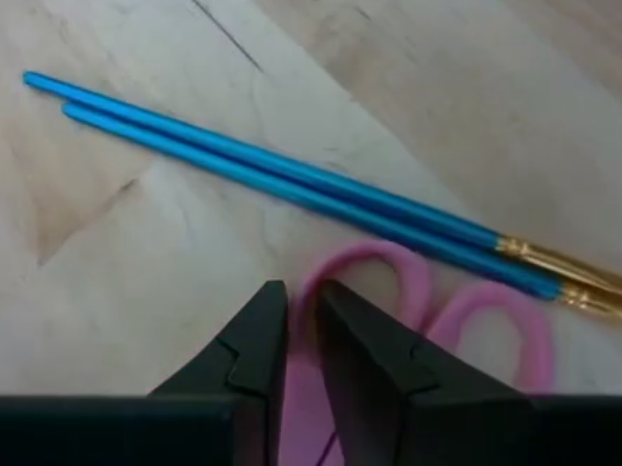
Lining up the fingers on the pink-handled scissors means moving them 0.1 cm right and 3.2 cm down.
